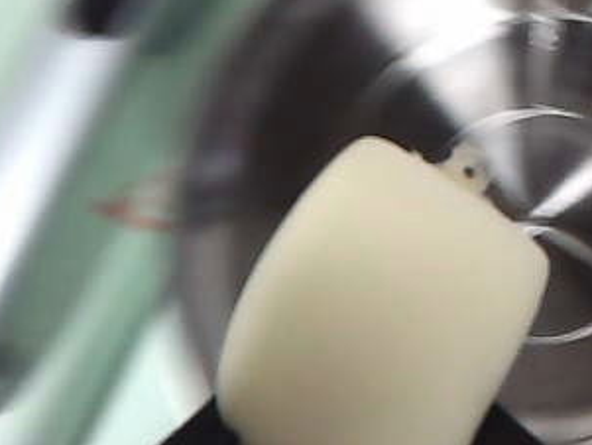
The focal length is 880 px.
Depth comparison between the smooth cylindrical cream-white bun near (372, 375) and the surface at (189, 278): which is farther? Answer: the surface at (189, 278)
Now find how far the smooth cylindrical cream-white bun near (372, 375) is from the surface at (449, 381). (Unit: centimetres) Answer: around 0.9 centimetres
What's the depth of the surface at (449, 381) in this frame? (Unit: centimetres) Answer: around 9.8 centimetres
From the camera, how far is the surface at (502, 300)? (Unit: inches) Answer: around 4.0 inches
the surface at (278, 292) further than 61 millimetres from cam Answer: yes
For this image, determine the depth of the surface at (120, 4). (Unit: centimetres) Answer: around 20.0 centimetres
